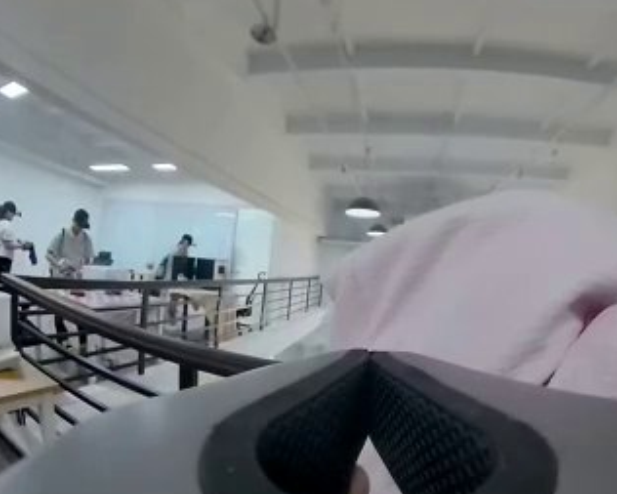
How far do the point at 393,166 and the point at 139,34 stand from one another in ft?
14.782

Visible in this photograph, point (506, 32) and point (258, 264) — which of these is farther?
point (258, 264)

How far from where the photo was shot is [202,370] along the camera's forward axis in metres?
0.986

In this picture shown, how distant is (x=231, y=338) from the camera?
4344mm

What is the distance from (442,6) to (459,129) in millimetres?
2257

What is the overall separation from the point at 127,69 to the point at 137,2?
0.556m

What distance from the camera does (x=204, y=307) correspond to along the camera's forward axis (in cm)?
407.6

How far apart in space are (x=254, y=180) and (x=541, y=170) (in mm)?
5227

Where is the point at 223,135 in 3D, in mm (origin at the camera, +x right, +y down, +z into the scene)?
(-1026, -1274, 3304)

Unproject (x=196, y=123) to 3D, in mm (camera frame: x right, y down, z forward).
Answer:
(-1186, -1223, 2839)

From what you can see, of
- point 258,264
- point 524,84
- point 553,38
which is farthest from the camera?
point 258,264

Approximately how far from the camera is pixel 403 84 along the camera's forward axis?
10.982ft

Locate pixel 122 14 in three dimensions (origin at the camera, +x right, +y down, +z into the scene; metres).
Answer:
(-1.497, -1.659, 1.690)

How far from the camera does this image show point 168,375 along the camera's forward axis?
282.5 cm

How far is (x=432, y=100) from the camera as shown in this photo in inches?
140.86

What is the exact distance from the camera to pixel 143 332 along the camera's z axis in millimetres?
1087

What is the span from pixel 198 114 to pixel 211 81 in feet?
1.448

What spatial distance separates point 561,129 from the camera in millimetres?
3077

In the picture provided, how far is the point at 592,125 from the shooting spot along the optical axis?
3067 mm

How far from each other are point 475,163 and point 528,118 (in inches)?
54.24

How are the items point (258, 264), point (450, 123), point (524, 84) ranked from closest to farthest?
point (524, 84) < point (450, 123) < point (258, 264)

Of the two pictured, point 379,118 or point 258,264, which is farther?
point 258,264
